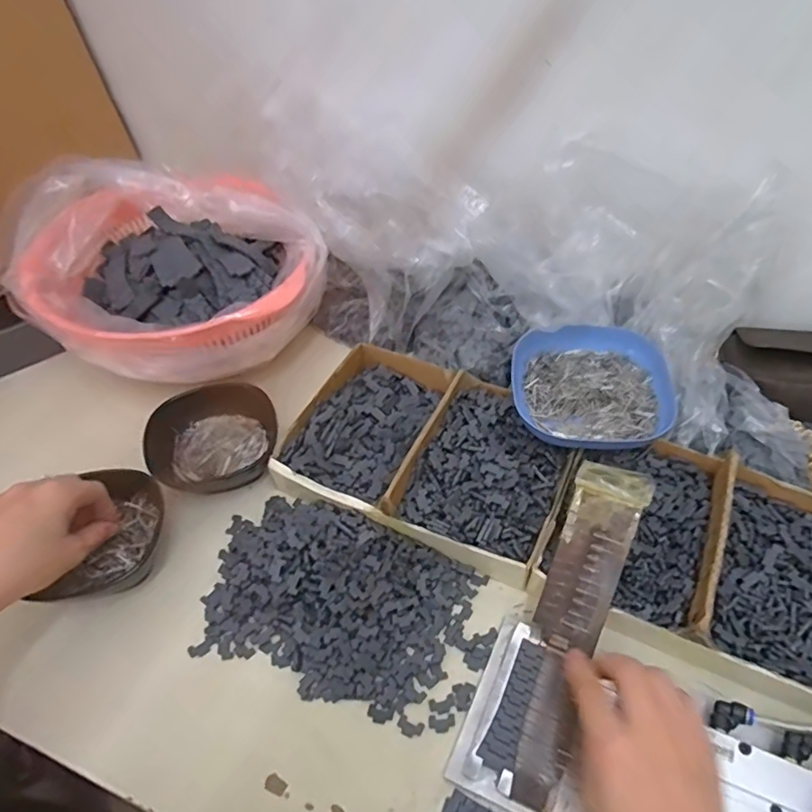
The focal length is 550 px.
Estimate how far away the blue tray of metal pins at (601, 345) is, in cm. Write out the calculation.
Edges: (510, 387), (674, 387)
Physical size ~ 15.2 cm
Size in the image = 674 - 510 = 164 px
Depth = focal length * physical size / size in the image = 550 * 15.2 / 164 = 51.0 cm
